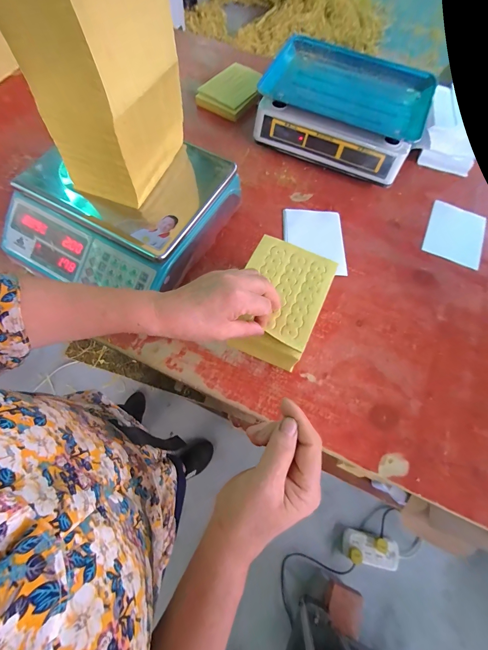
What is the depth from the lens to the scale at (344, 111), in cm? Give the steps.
Edges: (257, 85), (422, 134)
Physical size across the line of sight ~ 39.2 cm
Size in pixels = sqrt((422 - 257)**2 + (134 - 85)**2) = 172 px
Focal length ~ 280 px
Distance = focal length * physical size / size in pixels = 280 * 39.2 / 172 = 63.8 cm
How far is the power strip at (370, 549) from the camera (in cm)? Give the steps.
Edges: (341, 544), (399, 559)
Physical size across the line of sight ~ 23.5 cm
Size in pixels = sqrt((399 - 341)**2 + (559 - 544)**2) = 60 px
Distance = focal length * physical size / size in pixels = 280 * 23.5 / 60 = 109.7 cm
